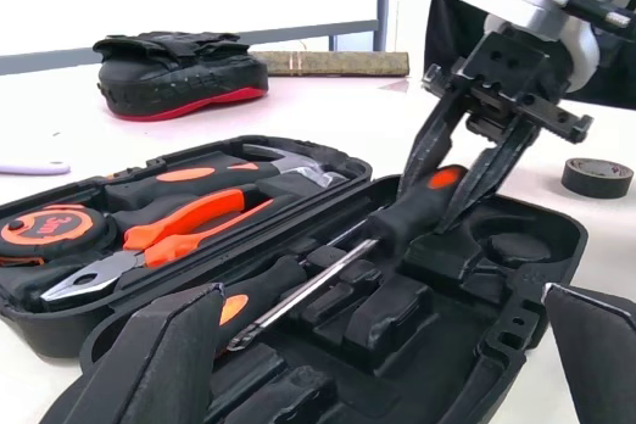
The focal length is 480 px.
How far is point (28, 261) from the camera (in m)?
0.230
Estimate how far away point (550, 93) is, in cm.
25.5
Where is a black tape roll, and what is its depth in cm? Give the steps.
Pixel: (597, 177)
Edges: (563, 172), (628, 185)
Size in pixels = sqrt((628 - 563)**2 + (185 - 172)**2) = 66 px
Actual size ~ 5.0 cm
Depth = focal length * actual size / size in pixels = 480 * 5.0 / 66 = 36.4 cm
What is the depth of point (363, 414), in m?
0.176
